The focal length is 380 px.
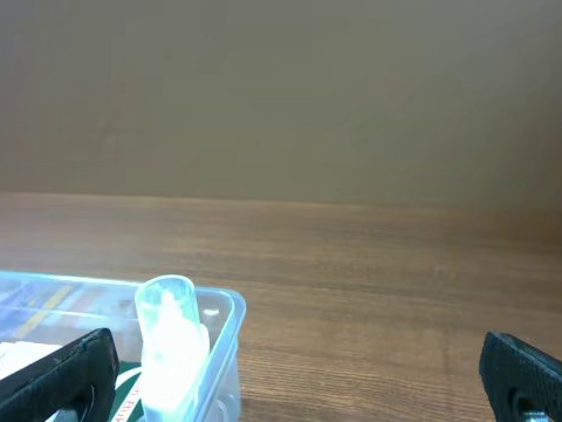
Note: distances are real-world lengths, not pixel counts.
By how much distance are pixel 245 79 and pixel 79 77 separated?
27.9 centimetres

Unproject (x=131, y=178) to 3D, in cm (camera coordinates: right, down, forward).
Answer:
(-26.6, -5.8, 70.2)

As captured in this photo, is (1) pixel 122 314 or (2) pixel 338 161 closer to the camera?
(1) pixel 122 314

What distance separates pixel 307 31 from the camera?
0.519 metres

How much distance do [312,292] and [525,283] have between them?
241mm

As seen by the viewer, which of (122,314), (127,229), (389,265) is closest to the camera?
(122,314)

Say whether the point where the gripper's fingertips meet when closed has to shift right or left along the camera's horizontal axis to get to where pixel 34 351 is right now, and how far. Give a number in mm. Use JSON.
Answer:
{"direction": "left", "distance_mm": 210}

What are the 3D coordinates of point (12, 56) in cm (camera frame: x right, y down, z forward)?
(-43.2, -24.9, 64.2)

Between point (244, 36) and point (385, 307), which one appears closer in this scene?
point (385, 307)

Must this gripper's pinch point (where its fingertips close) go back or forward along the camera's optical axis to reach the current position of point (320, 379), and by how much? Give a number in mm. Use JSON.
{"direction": "forward", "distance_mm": 220}

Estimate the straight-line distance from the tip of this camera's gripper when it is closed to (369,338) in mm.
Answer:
283

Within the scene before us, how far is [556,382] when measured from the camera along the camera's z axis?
65mm

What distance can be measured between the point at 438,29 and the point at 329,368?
43.7 centimetres

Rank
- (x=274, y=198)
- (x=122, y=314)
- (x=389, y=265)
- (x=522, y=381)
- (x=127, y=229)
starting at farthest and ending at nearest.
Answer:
(x=274, y=198) > (x=127, y=229) > (x=389, y=265) > (x=122, y=314) > (x=522, y=381)

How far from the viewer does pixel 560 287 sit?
39.4 centimetres

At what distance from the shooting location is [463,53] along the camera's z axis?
1.595ft

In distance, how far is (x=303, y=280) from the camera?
44.2cm

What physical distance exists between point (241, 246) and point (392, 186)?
0.258m

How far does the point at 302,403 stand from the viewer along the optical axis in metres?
0.295

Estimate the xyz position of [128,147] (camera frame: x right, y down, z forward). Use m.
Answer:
(-0.261, -0.110, 0.672)

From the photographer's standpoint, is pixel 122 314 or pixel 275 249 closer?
pixel 122 314

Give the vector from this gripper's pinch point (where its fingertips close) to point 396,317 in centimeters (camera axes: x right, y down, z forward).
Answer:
(11.0, 7.2, 28.0)

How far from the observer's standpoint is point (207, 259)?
50.0 centimetres

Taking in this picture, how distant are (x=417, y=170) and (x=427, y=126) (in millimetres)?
71

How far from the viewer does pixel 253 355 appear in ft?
1.129

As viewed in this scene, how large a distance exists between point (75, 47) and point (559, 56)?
0.696m

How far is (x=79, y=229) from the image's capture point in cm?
60.5
